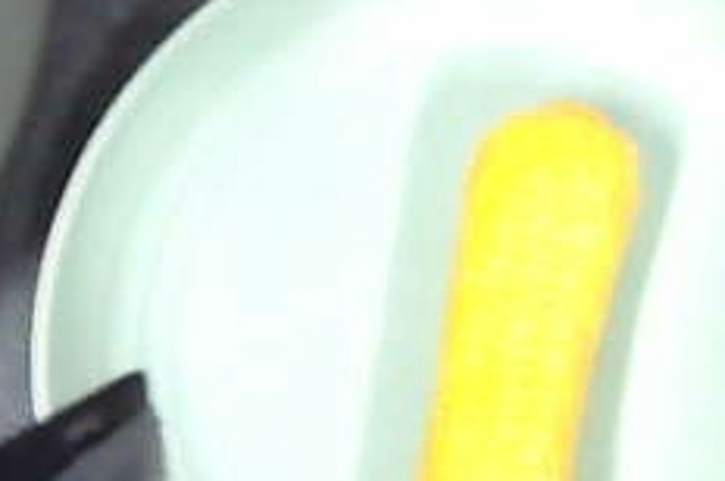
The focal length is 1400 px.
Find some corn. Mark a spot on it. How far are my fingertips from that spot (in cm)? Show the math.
Where the fingertips would meet: at (561, 408), depth ~ 13.4 cm
Corn: at (554, 185), depth ~ 31.1 cm
Forward = object depth - fingertip depth = 31.1 - 13.4 = 17.7 cm
Right of the fingertips ~ -0.2 cm
Down from the fingertips ~ -1.5 cm
Distance = sqrt(forward**2 + right**2 + down**2) = sqrt(17.7**2 + (-0.2)**2 + (-1.5)**2) = 17.8 cm
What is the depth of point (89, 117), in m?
0.365
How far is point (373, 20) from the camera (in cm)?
35.5
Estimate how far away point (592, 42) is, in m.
0.356
